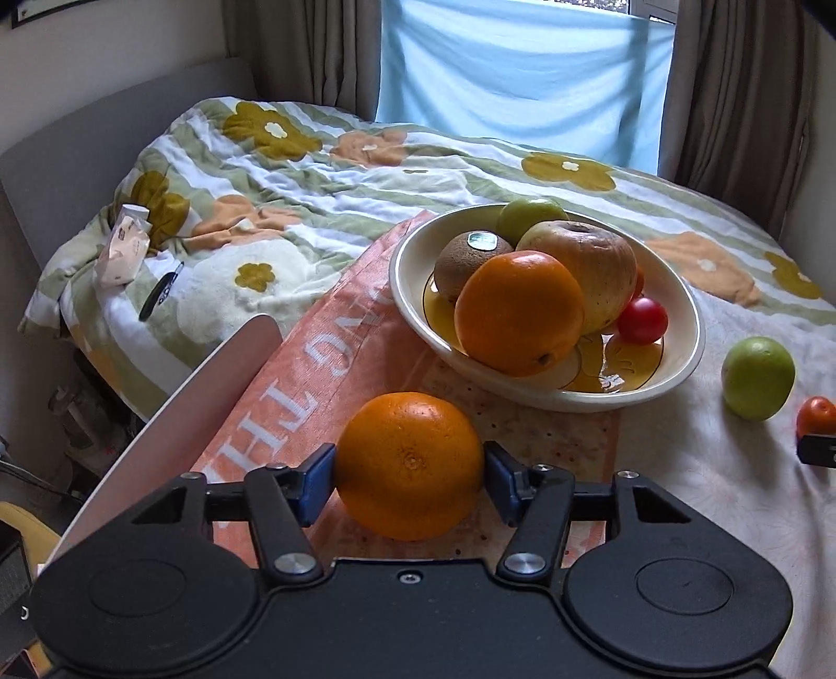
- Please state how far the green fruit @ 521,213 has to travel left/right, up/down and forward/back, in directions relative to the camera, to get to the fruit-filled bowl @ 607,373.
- right by 37 mm, down by 108 mm, back by 42 mm
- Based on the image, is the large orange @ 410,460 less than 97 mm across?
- yes
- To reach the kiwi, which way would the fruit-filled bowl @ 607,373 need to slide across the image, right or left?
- left
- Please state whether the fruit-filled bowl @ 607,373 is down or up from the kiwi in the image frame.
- down
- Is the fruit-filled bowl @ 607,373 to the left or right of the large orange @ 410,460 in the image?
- right
